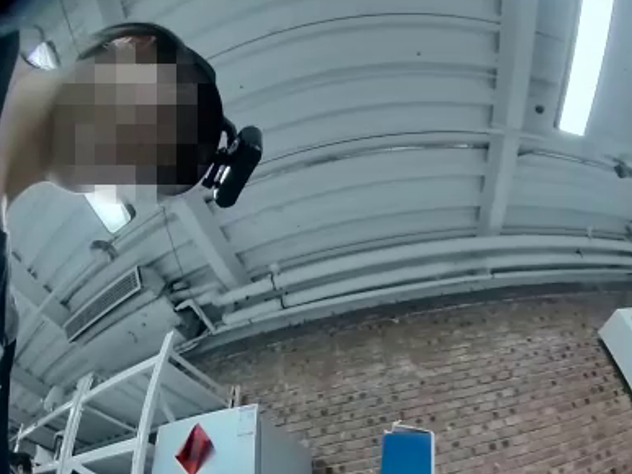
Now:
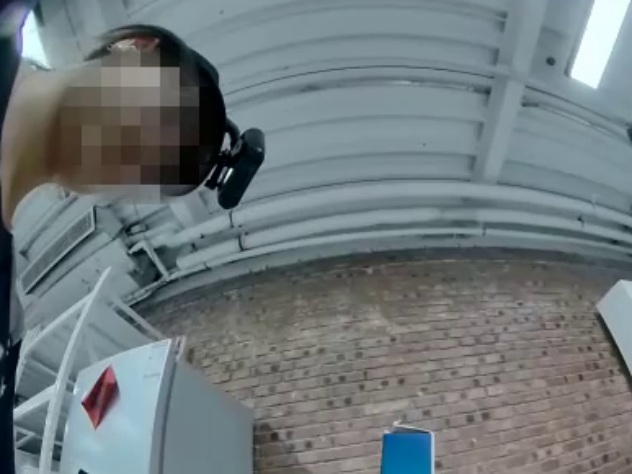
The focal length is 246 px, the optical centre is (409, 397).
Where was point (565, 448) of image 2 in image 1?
[576, 466]
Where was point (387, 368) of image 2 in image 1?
[420, 408]
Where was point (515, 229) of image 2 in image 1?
[520, 270]
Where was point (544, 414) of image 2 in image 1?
[556, 437]
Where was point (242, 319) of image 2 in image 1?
[289, 369]
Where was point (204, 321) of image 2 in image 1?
[253, 370]
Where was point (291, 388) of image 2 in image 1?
[340, 429]
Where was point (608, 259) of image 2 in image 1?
[609, 282]
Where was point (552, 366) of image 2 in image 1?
[561, 394]
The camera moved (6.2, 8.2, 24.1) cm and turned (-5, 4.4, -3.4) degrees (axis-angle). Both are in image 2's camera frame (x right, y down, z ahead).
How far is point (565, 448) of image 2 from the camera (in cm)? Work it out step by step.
In image 1: (576, 466)
Lens distortion: too large to triangulate
Depth by eye ≈ 111.8 cm
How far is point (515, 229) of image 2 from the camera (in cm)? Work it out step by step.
In image 1: (520, 270)
Lens distortion: too large to triangulate
Depth by eye ≈ 151.2 cm
